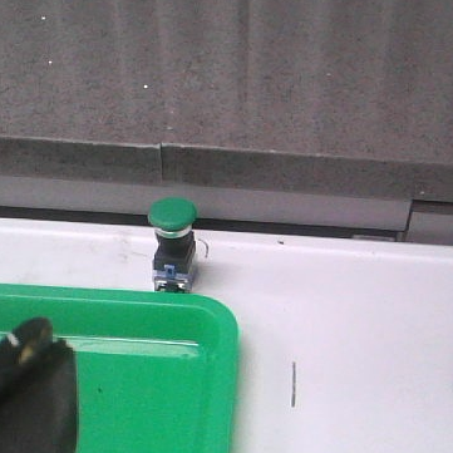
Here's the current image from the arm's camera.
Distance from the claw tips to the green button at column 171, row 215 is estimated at 14.7 in.
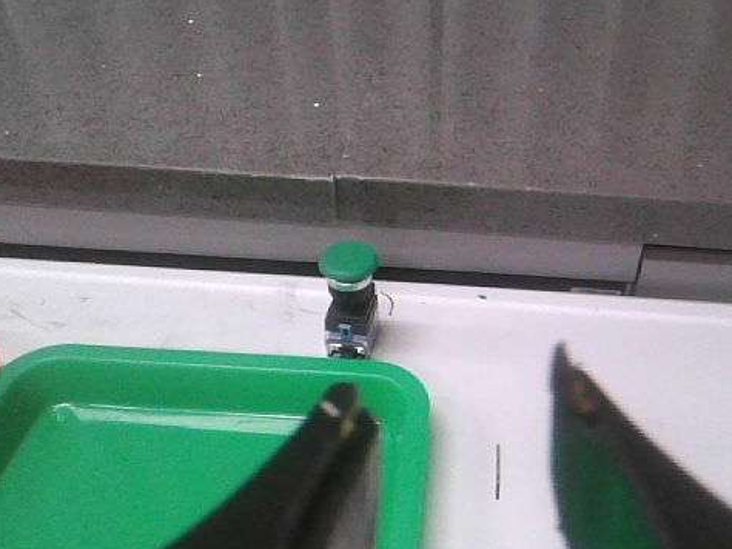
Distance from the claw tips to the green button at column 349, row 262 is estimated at 14.6 in.
